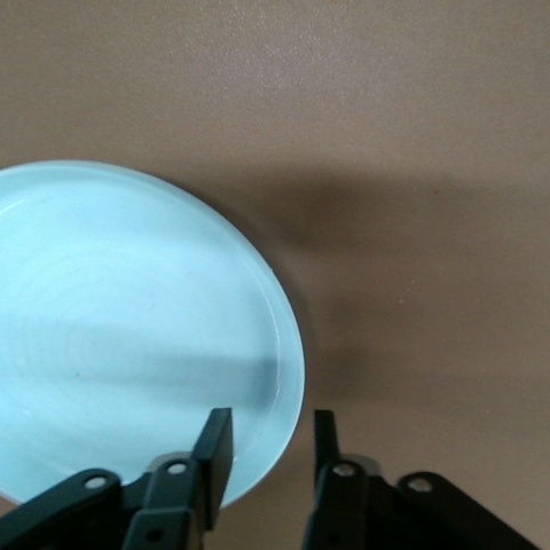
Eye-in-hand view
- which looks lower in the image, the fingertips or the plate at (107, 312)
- The fingertips are lower in the image.
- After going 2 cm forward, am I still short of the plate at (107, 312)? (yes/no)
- Yes
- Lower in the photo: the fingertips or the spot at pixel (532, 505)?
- The spot at pixel (532, 505) is lower in the photo.
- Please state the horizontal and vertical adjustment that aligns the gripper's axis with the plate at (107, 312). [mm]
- Move the gripper 81 mm left and 38 mm up.
